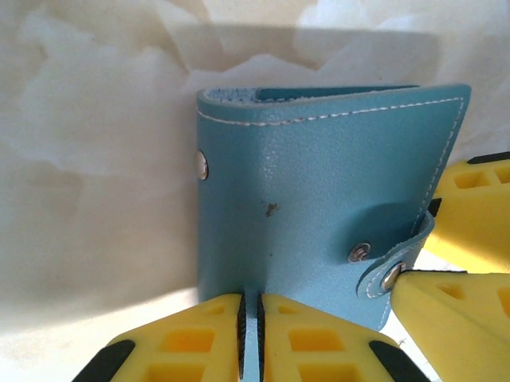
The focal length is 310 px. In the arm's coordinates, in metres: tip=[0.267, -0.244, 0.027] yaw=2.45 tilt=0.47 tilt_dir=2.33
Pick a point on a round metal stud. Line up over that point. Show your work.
Round metal stud: pixel (358, 254)
Spot straight below the gripper: (252, 307)
Gap right in the image ≈ 0.037 m
Gap up in the image ≈ 0.010 m
Image right, in the arm's axes = (cos(yaw), sin(yaw)) = (cos(2.45), sin(2.45)) = (-0.770, 0.638)
Image up, in the arm's axes = (-sin(yaw), cos(yaw)) = (-0.638, -0.770)
Move = gap right · image right + gap up · image up = 0.037 · (-0.770, 0.638) + 0.010 · (-0.638, -0.770) = (-0.035, 0.016) m
Target = tip + move = (0.267, -0.244) + (-0.035, 0.016) = (0.232, -0.228) m
Distance to move = √((-0.035)² + 0.016²) = 0.038 m
Lined up before moving (within 0.02 m)? 0.038 ≥ 0.02, so no
